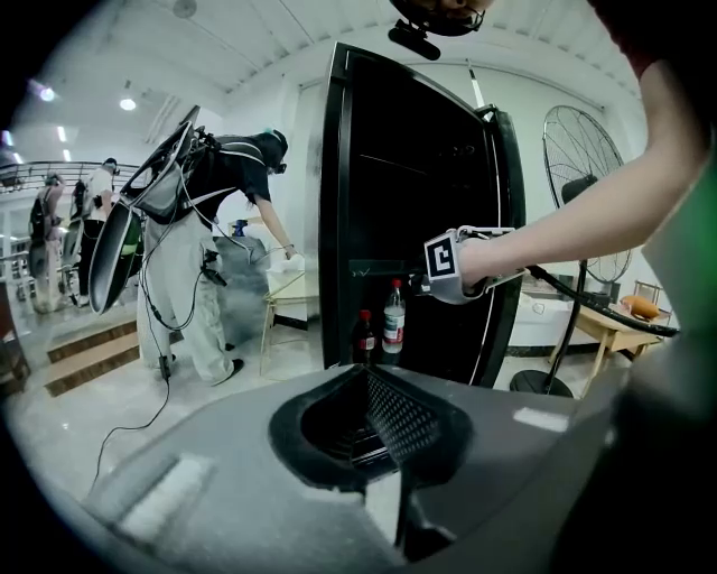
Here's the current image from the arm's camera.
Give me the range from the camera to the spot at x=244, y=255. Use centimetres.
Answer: Approx. 110.7 centimetres
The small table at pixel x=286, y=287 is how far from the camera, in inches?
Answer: Approx. 28.1 inches
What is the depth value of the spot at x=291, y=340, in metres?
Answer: Approx. 1.244 metres
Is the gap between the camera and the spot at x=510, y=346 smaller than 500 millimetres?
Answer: No
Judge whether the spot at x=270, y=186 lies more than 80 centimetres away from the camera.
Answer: Yes
